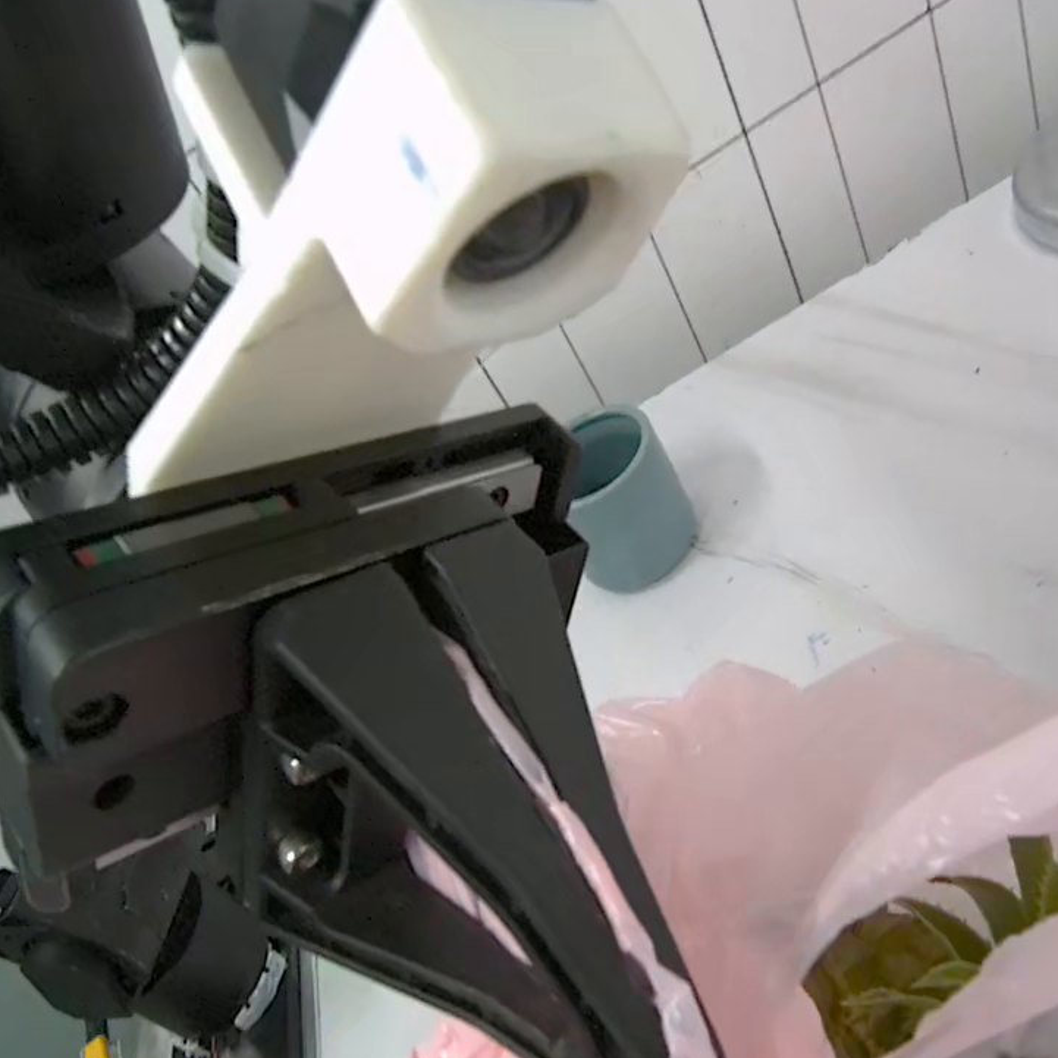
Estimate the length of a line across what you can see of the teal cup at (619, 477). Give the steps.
True size ≈ 9.7 cm
Opposite edges: (597, 412), (655, 583)
Size in the image = √((655 − 597)² + (583 − 412)²) = 181 px
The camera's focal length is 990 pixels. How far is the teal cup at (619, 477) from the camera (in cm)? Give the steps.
Distance = focal length × true size ÷ size in the image = 990 × 9.7 ÷ 181 = 53.1 cm
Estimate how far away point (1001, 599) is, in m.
0.46
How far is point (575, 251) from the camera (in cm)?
11.5
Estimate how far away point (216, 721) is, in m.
0.14
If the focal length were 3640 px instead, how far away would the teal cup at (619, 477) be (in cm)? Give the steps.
Distance = focal length × true size ÷ size in the image = 3640 × 9.7 ÷ 181 = 195.1 cm
